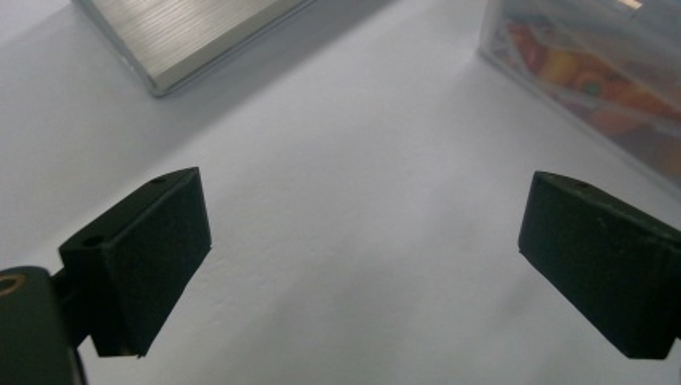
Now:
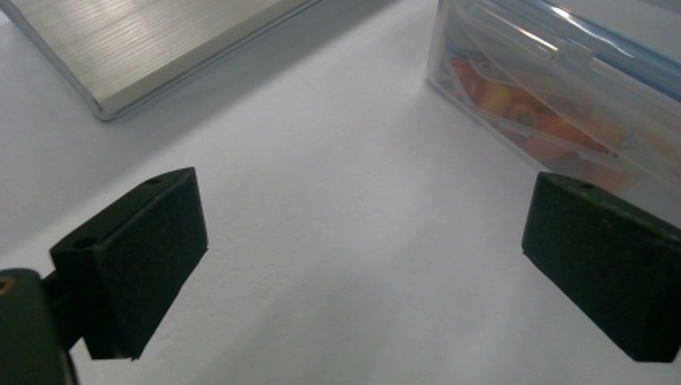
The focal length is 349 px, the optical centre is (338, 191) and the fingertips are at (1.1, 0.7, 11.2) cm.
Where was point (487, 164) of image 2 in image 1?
[545, 138]
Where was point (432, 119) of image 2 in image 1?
[484, 92]
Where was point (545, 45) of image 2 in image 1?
[623, 3]
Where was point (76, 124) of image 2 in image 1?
[131, 100]
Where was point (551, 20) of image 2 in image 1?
out of view
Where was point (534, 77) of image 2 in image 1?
[606, 41]
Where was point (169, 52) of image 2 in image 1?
[216, 27]
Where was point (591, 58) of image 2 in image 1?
out of view
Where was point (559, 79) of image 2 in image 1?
[638, 41]
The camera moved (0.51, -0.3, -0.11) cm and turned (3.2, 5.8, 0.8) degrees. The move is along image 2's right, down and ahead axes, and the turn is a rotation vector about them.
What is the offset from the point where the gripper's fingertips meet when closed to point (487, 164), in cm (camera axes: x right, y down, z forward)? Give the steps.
Match in image 1: (545, 138)
Lens distortion: small
Corrected for the turn = (545, 138) rotated by (-3.2, -5.8, -0.8) degrees = (498, 158)
Disparity in x = 498 − 487 = 11 px
Pixels from centre = 498 − 338 = 160 px
Depth = (focal length × move right − pixels from centre × move ahead) ÷ disparity = (349 × 0.51 − 160 × (-0.11)) ÷ 11 = (177.99 − (-17.6)) ÷ 11 = 195.59 ÷ 11 = 17.8 cm
Right of the camera = (x − centre x) × depth ÷ focal length = (487 − 338) × 17.8 ÷ 349 = 7.6 cm
Down from the camera = (y − centre y) × depth ÷ focal length = (164 − 191) × 17.8 ÷ 349 = -1.4 cm
Offset = (right, down, depth) − fingertips = (7.6, -1.4, 17.8) − (1.1, 0.7, 11.2) = (6.5, -2.1, 6.6) cm
Would closing now pinch that exact spot? no
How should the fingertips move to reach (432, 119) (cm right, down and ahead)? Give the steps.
Match in image 1: (484, 92)
Lens distortion: small
Corrected for the turn = (484, 92) rotated by (-3.2, -5.8, -0.8) degrees = (441, 114)
Disparity in x = 441 − 432 = 9 px, too small to triangulate
Depth ≈ 18.6 cm
Right of the camera = (x − centre x) × depth ÷ focal length = (432 − 338) × 18.6 ÷ 349 = 5.0 cm
Down from the camera = (y − centre y) × depth ÷ focal length = (119 − 191) × 18.6 ÷ 349 = -3.8 cm
Offset = (right, down, depth) − fingertips = (5.0, -3.8, 18.6) − (1.1, 0.7, 11.2) = (3.9, -4.5, 7.4) cm
Would closing now pinch that exact spot? no
